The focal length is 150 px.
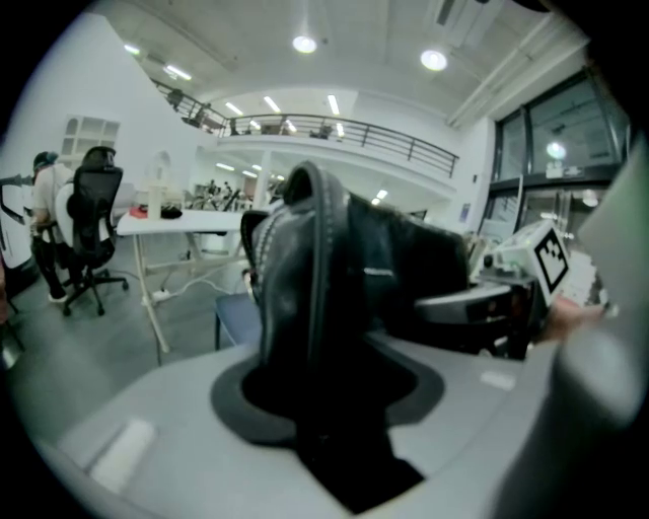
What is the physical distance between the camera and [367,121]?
130.03 inches

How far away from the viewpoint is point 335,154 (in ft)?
11.705

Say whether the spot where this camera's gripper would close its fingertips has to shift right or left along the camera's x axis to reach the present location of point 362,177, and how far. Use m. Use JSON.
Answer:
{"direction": "right", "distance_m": 1.138}

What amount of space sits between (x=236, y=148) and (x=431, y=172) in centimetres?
588.5

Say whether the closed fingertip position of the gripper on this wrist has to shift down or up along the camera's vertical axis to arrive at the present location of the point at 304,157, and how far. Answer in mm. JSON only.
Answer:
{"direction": "up", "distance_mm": 3007}

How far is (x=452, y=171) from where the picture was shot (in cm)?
306.9

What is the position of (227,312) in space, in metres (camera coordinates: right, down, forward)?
(-0.447, 0.244, 0.606)

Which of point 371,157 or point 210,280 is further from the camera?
point 371,157

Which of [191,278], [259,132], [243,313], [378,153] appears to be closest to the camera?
[243,313]

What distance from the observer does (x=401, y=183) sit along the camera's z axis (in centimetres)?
375.9

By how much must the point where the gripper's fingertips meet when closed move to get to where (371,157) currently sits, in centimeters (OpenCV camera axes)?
(113.5, -260.5, 322.6)

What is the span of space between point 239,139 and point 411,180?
17.528 feet

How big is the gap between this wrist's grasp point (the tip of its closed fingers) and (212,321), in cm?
127.4

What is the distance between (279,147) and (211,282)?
422.5 cm

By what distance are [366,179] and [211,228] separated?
4835 millimetres

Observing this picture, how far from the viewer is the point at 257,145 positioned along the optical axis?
3848mm

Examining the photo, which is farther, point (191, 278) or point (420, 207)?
point (420, 207)

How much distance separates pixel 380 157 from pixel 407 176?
82.0 centimetres

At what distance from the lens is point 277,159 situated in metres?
4.528

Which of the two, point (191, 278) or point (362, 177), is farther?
point (362, 177)

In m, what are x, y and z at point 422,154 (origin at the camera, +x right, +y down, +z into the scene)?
(2.558, -2.788, 3.195)

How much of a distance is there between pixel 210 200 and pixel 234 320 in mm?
1751

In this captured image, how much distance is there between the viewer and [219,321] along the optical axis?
665 millimetres

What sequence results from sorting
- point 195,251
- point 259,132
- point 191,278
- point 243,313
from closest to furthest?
1. point 243,313
2. point 195,251
3. point 191,278
4. point 259,132

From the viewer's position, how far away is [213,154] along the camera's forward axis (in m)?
4.291

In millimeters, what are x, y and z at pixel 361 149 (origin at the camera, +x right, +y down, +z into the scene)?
(903, -2797, 3349)

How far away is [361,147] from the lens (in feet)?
11.000
